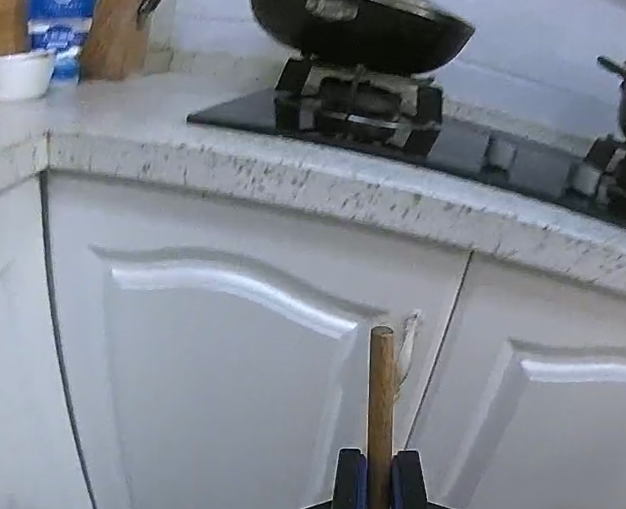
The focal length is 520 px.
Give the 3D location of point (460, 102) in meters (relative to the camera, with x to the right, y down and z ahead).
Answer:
(0.270, -0.297, 0.934)

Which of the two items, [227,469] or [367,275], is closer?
[367,275]

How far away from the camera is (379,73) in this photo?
64.0 cm

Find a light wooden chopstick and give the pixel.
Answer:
(379, 435)

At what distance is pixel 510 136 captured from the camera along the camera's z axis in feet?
2.88

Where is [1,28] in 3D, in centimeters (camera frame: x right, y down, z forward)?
(-45.7, -34.8, 60.9)

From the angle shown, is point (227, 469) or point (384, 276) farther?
point (227, 469)

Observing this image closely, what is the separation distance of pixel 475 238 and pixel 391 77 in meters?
0.31

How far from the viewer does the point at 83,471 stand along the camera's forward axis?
2.310ft

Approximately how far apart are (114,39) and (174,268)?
0.47 metres

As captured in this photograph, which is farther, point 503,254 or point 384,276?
point 384,276

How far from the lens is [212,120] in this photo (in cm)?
51.9

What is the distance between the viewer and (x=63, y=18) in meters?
0.66

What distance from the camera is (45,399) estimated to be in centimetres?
57.9

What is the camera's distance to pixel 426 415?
538 mm

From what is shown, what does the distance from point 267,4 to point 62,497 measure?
2.364 feet

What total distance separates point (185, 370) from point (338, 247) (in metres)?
0.24

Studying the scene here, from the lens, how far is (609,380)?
476 millimetres
